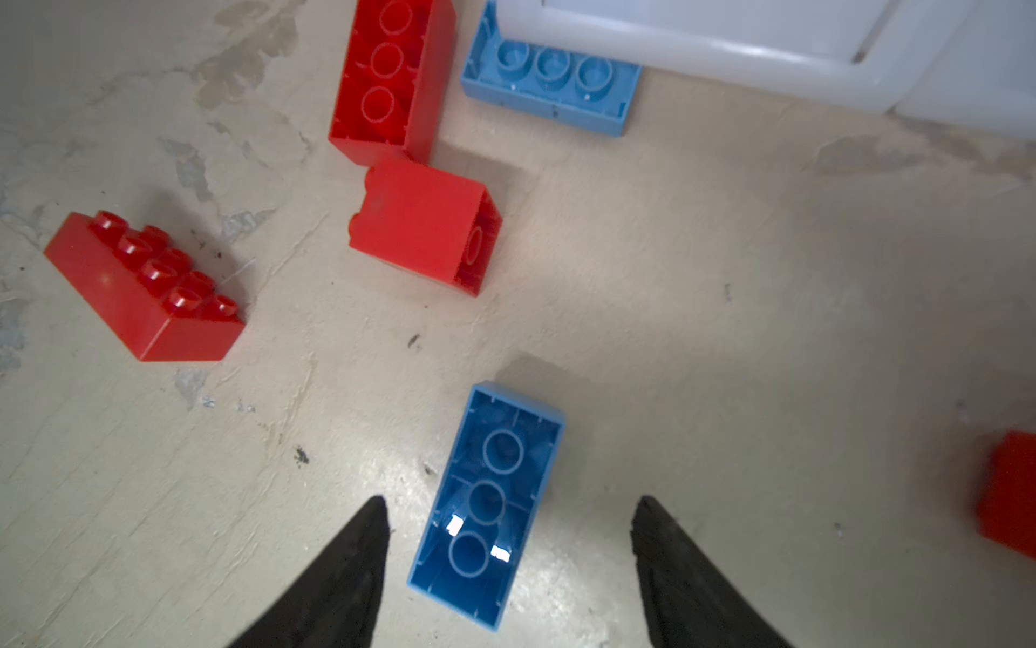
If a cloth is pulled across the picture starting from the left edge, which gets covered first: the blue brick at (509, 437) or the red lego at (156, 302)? The red lego.
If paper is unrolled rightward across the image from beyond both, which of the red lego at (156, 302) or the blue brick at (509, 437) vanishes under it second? The blue brick.
